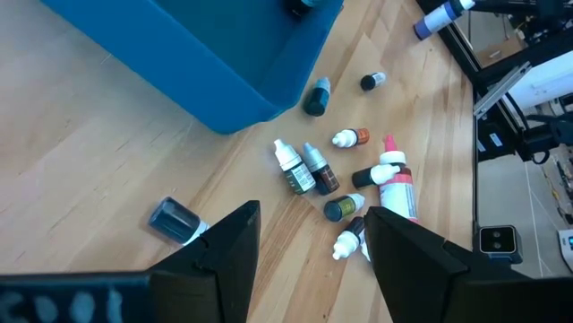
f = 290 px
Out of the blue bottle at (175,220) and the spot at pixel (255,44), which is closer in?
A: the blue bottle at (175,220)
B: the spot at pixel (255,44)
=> A
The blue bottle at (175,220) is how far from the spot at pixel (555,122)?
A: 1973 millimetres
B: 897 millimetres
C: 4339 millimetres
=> B
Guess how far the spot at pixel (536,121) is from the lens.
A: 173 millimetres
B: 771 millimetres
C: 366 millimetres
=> B
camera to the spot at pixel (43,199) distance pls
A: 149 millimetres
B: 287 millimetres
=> A
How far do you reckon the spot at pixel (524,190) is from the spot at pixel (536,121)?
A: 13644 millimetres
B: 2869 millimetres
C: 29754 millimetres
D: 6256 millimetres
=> B
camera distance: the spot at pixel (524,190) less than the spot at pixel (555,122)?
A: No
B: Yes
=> A
